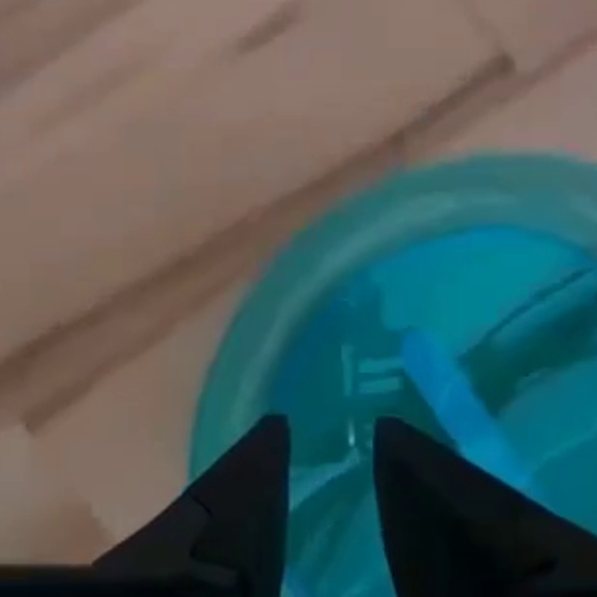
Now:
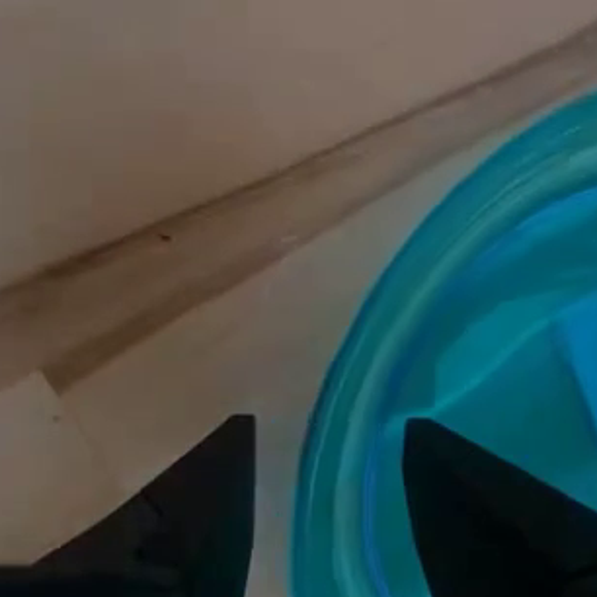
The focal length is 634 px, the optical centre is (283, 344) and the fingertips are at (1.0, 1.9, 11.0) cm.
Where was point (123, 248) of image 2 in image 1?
[65, 334]
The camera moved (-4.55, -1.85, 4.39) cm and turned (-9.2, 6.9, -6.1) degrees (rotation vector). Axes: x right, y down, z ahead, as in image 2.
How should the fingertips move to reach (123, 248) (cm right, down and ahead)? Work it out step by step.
Match in image 1: (65, 334)
Lens distortion: small
Without the rotation = (65, 334) rotated by (9.2, -6.9, 6.1) degrees = (-22, 199)
Shift in x = -22 - 123 = -145 px
Pixels from centre = -22 - 283 = -305 px
Depth = (focal length * move right - pixels from centre * move ahead) / shift = (634 * (-4.55) - (-305) * 4.39) / (-145) = (-2884.7 - (-1338.95)) / (-145) = -1545.75 / (-145) = 10.7 cm
Right of the camera = (x - centre x) * depth / focal length = (123 - 283) * 10.7 / 634 = -2.7 cm
Down from the camera = (y - centre y) * depth / focal length = (248 - 344) * 10.7 / 634 = -1.6 cm
Offset = (right, down, depth) - fingertips = (-2.7, -1.6, 10.7) - (1.0, 1.9, 11.0) = (-3.7, -3.5, -0.3) cm
Is that point where the fingertips would close? no
